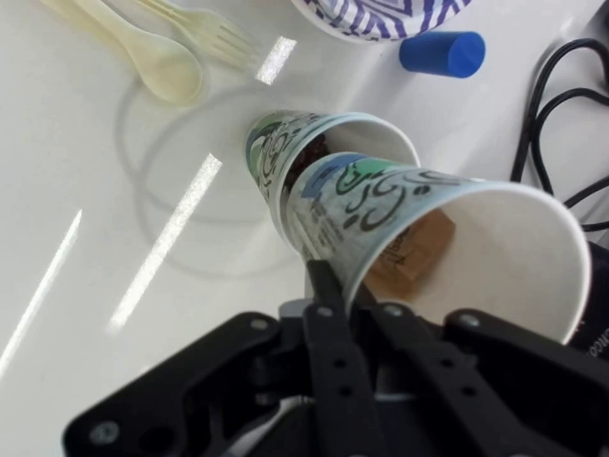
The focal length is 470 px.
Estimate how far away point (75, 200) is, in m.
0.34
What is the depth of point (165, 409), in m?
0.09
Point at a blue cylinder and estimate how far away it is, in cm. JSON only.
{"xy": [444, 53], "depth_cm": 31.3}
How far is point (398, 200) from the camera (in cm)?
14.8
